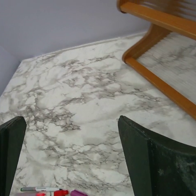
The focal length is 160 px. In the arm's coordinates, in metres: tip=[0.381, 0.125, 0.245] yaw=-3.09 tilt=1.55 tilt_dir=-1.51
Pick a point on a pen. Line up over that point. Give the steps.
Pen: pixel (41, 189)
Going straight down, the gripper lands at: (137, 173)
Offset right in the picture ≈ -0.235 m
Offset up in the picture ≈ -0.006 m
Picture right, in the arm's axes = (cos(yaw), sin(yaw)) = (cos(-3.09), sin(-3.09)) = (-0.999, -0.052)
Picture up, in the arm's axes = (-sin(yaw), cos(yaw)) = (0.052, -0.999)
Move = offset right × picture right + offset up × picture up = -0.235 × (-0.999, -0.052) + (-0.006) × (0.052, -0.999) = (0.234, 0.018) m
New position = tip + move = (0.381, 0.125) + (0.234, 0.018) = (0.615, 0.143) m
Length of the move = √(0.234² + 0.018²) = 0.235 m
Lined up already (within 0.02 m)? 0.235 ≥ 0.02, so no
